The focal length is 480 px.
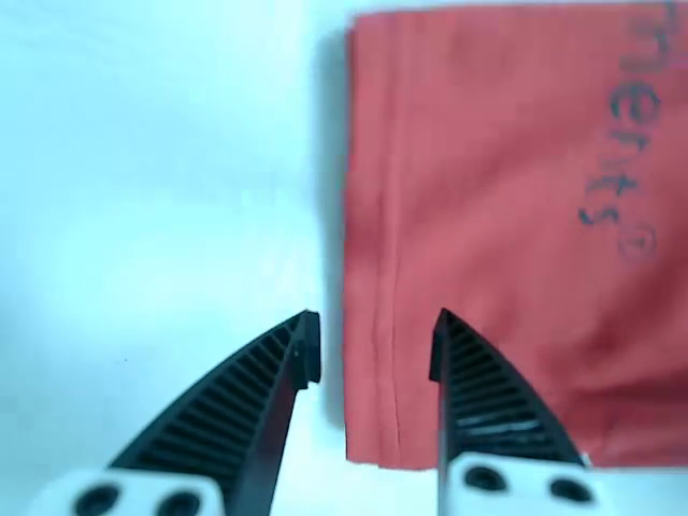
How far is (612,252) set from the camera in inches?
6.28

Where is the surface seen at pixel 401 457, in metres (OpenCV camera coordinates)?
(0.021, 0.072, 0.177)

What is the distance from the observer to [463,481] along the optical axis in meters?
0.075

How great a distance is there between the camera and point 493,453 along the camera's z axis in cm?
8.2

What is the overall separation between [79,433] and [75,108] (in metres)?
0.117

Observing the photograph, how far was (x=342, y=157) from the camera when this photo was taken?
0.156 meters

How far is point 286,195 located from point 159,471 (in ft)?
0.319

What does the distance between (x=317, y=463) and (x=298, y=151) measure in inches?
4.47

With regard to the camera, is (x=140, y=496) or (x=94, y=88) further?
(x=94, y=88)

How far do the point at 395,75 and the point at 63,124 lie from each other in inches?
4.19

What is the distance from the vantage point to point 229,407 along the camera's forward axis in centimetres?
9.6

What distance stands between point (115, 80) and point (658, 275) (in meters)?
0.186

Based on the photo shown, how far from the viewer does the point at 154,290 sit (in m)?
0.168

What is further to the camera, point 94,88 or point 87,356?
point 87,356

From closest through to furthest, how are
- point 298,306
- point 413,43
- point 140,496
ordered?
point 140,496 → point 413,43 → point 298,306

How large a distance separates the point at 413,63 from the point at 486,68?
0.022 meters

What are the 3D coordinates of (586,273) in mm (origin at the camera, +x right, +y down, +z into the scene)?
(80, 4, 161)

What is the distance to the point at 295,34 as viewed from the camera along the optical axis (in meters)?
0.147

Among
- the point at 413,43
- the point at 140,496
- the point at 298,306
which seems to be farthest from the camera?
the point at 298,306

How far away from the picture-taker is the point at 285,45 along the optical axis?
0.486 ft

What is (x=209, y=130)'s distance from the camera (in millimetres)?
155

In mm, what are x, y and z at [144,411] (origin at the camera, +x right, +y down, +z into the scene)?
(-73, 55, 179)
